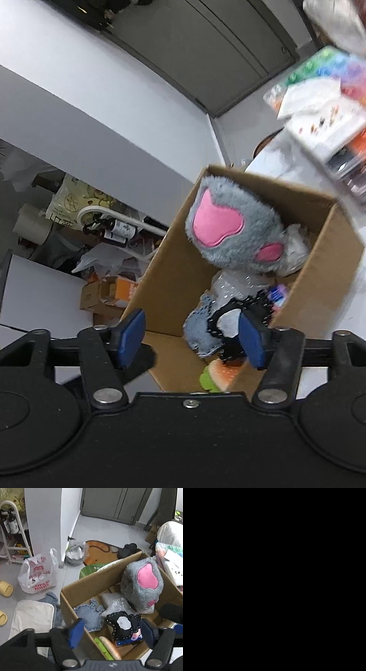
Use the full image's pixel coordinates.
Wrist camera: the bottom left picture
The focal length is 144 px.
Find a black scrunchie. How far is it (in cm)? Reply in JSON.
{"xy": [124, 627], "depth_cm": 25.1}
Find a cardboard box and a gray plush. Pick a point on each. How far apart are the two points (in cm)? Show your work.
Cardboard box: at (83, 591), depth ~ 26.5 cm
Gray plush: at (142, 583), depth ~ 25.5 cm
Offset across the image ~ 10.9 cm
Depth offset = 26.5 - 25.5 = 1.0 cm
Total distance = sqrt(offset across the image**2 + depth offset**2) = sqrt(10.9**2 + 1.0**2) = 10.9 cm
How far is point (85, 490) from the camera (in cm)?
141.8
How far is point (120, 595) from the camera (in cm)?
30.2
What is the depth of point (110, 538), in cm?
156.7
